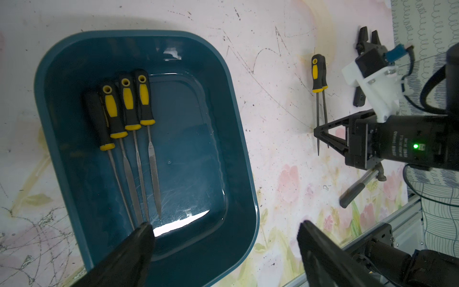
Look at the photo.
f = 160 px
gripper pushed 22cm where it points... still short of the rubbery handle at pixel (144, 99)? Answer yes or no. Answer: No.
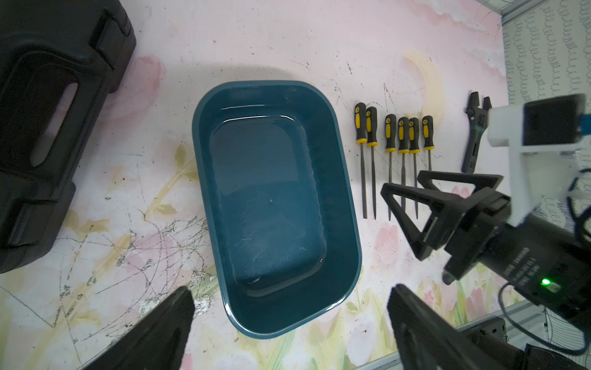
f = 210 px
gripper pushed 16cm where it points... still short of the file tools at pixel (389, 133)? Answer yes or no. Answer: Yes.
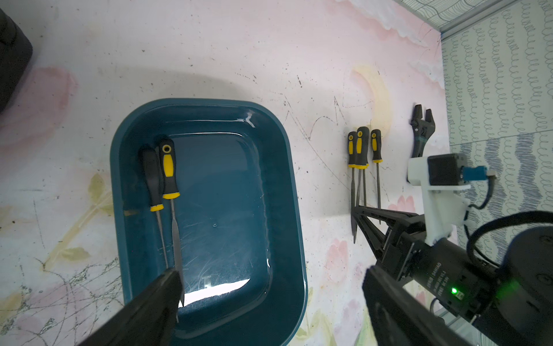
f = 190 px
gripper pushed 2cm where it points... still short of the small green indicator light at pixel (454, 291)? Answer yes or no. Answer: Yes.
